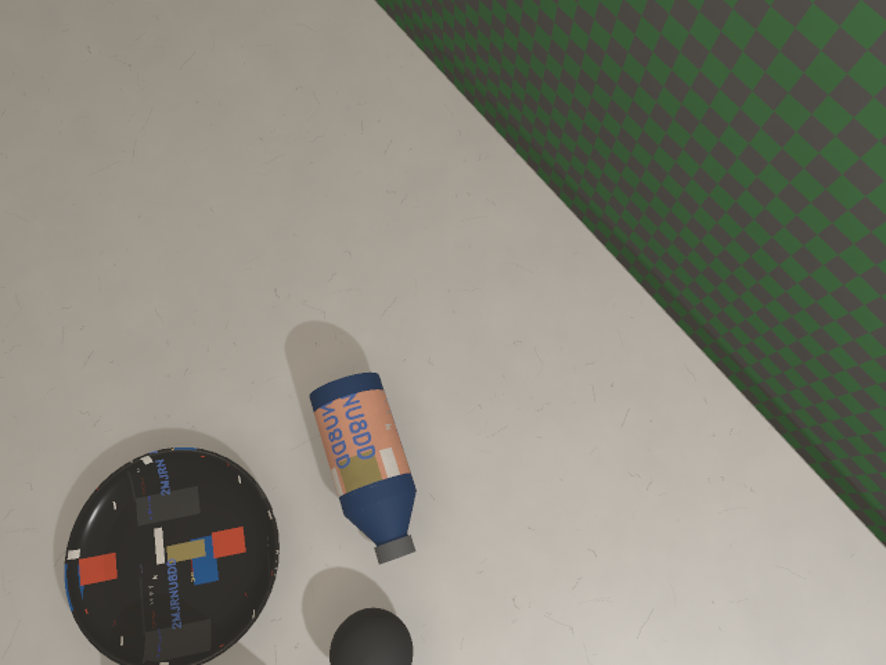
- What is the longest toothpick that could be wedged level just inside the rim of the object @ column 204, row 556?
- Around 166 mm.
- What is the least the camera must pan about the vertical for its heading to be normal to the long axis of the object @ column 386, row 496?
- Around 71 degrees.
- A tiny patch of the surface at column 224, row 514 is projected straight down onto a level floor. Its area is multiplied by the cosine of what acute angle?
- Around 0 degrees.
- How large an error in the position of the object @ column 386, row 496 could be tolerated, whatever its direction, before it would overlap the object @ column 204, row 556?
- Around 55 mm.
